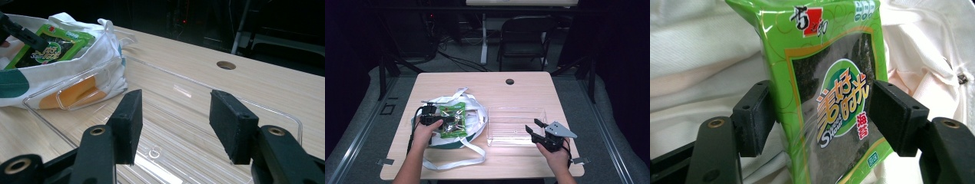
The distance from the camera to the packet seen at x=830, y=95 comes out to 4 in.
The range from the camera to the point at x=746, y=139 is 3 in.
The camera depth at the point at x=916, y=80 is 7 in.
